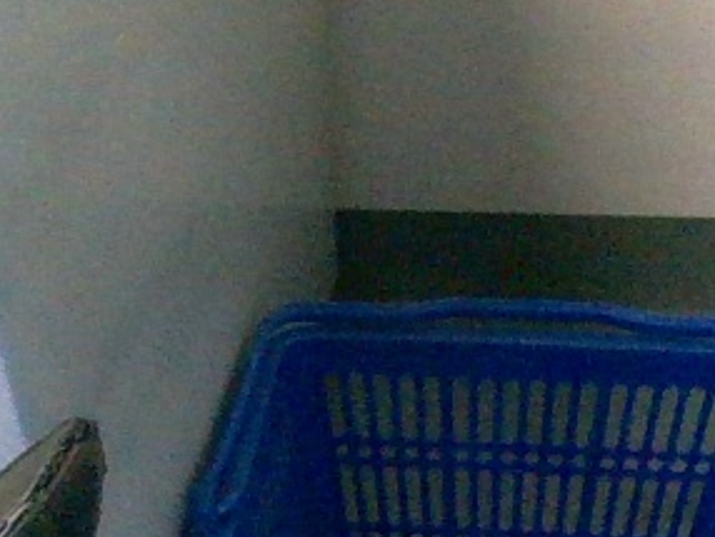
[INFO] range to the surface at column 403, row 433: 65.2 centimetres
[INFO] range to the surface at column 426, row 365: 60.1 centimetres
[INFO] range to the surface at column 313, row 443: 63.2 centimetres
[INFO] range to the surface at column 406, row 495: 67.1 centimetres
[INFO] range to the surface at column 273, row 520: 54.6 centimetres
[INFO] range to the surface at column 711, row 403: 58.8 centimetres
